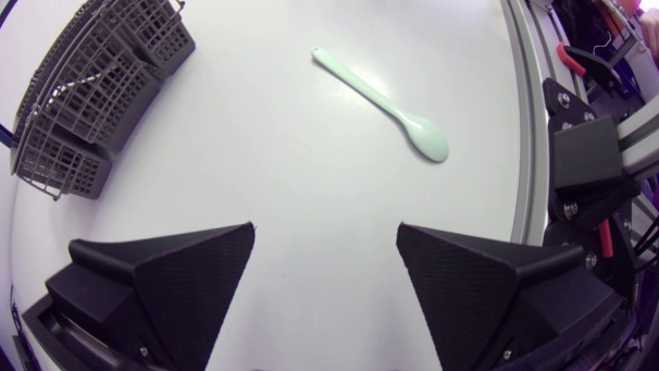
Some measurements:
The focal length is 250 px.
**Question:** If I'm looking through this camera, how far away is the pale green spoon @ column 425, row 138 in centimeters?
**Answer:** ~16.7 cm

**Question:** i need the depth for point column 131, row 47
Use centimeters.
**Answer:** ~14.1 cm

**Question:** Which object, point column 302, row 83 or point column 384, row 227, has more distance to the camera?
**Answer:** point column 302, row 83

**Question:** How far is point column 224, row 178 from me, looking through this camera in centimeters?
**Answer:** ~17.2 cm

